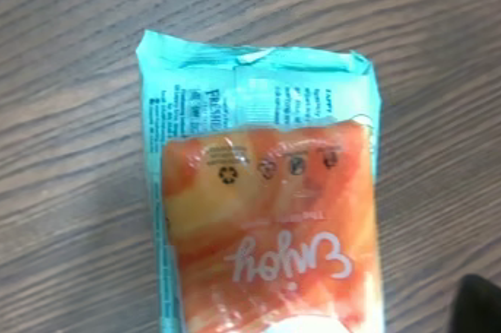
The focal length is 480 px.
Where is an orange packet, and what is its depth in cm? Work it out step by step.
Pixel: (269, 187)
Edge pixels: (177, 270), (377, 257)
Span in the image = sqrt((377 - 177)**2 + (270 - 257)**2) = 200 px
Physical span ~ 5.0 cm
Depth = focal length * physical span / span in the image = 480 * 5.0 / 200 = 12.0 cm
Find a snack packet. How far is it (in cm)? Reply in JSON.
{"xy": [219, 89], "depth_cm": 14.3}
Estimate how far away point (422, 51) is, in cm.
25.6
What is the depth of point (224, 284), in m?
0.115
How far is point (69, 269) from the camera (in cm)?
24.4
